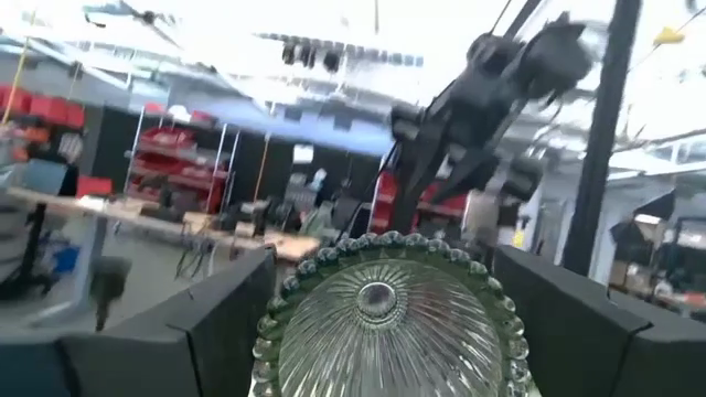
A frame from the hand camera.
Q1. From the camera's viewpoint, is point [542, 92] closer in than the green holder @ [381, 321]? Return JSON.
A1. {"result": false}

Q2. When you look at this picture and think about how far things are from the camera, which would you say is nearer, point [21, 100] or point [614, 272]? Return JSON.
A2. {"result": "point [21, 100]"}

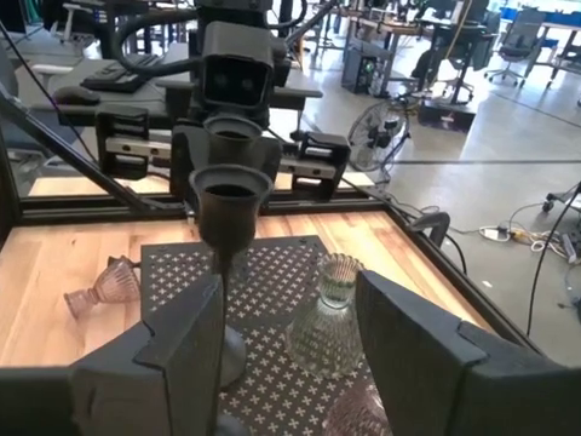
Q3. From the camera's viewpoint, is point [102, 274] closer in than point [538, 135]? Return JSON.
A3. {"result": true}

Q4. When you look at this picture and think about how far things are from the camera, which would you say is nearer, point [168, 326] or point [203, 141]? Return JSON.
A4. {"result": "point [168, 326]"}

